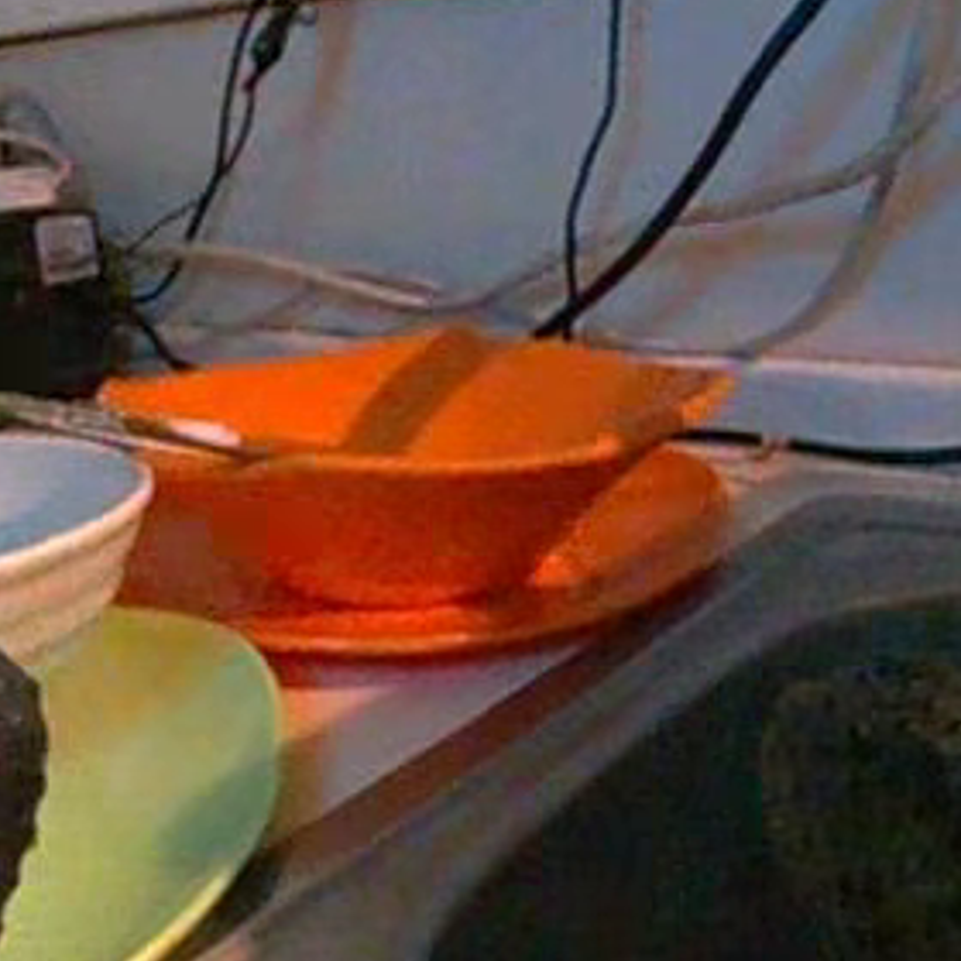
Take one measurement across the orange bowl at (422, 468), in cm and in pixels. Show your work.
Physical size ≈ 14.0 cm
Endpoints: (172, 510), (687, 424)
Apparent size = √((687 − 172)² + (510 − 424)²) = 522 px
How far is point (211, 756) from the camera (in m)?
0.30
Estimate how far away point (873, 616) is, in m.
0.39
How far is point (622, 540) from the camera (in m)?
0.42
